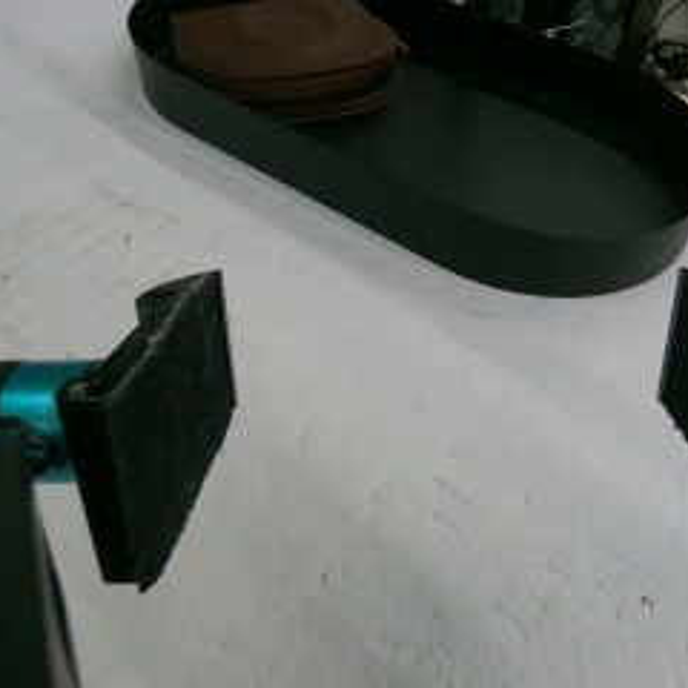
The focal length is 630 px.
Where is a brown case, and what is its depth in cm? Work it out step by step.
Pixel: (299, 55)
Opposite edges: (179, 61), (394, 61)
Span in pixels = 394 − 179 = 215 px
True span ≈ 10.0 cm
Depth = focal length × true span / span in pixels = 630 × 10.0 / 215 = 29.3 cm
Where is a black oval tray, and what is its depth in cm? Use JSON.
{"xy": [531, 167], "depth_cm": 29.6}
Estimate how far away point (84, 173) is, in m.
0.266
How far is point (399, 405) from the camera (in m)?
0.200
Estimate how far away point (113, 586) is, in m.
0.156
